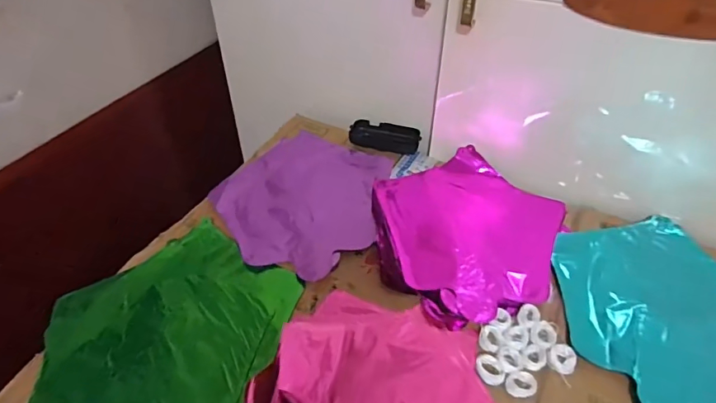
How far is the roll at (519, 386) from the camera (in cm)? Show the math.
Opposite edges: (504, 385), (537, 385)
Physical size ~ 3.2 cm
Size in pixels = 537 - 504 = 33 px
Focal length ~ 470 px
Depth = focal length * physical size / size in pixels = 470 * 3.2 / 33 = 45.6 cm
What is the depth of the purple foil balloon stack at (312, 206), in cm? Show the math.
Opposite edges: (242, 259), (391, 159)
Physical size ~ 25.0 cm
Size in pixels = sqrt((391 - 242)**2 + (259 - 159)**2) = 179 px
Depth = focal length * physical size / size in pixels = 470 * 25.0 / 179 = 65.6 cm
